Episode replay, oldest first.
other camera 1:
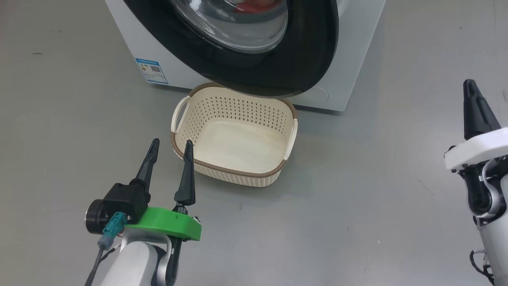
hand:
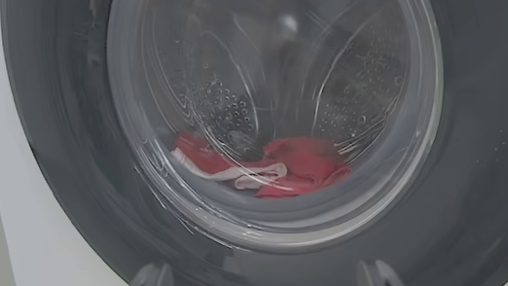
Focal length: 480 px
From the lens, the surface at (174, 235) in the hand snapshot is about 492 mm away.
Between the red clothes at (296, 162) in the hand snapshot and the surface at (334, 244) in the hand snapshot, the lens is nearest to the surface at (334, 244) in the hand snapshot.
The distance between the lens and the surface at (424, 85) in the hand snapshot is 455 mm.
